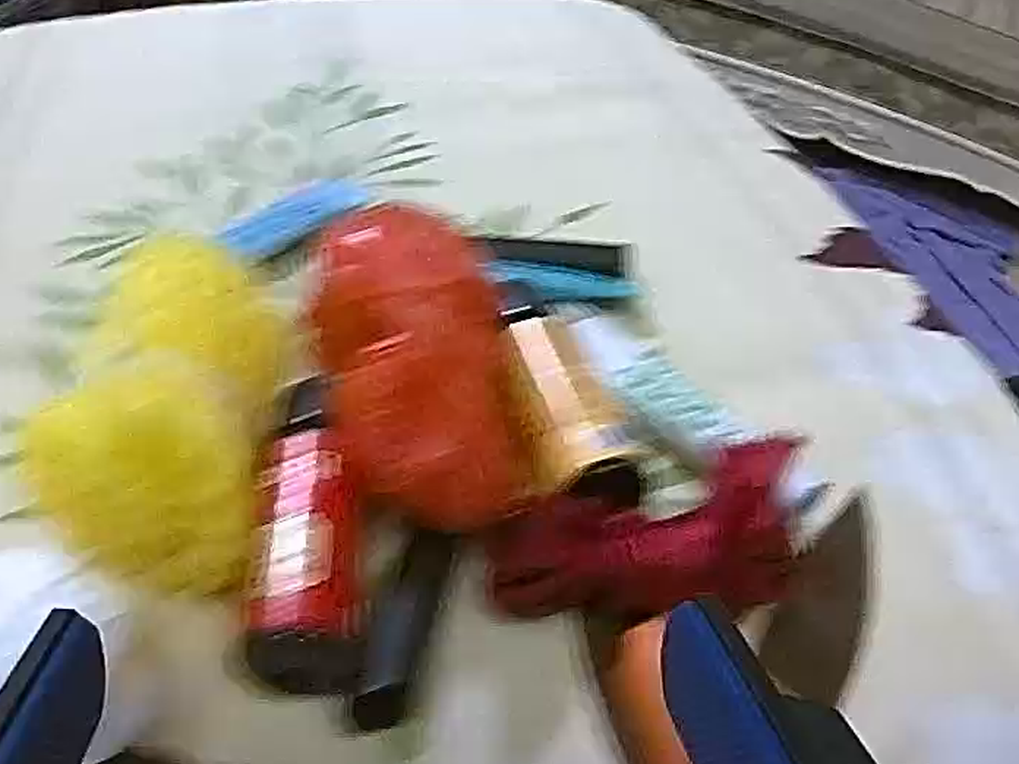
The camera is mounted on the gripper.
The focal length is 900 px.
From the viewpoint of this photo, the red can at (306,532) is 17 cm away.
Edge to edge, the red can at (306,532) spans 2 cm.
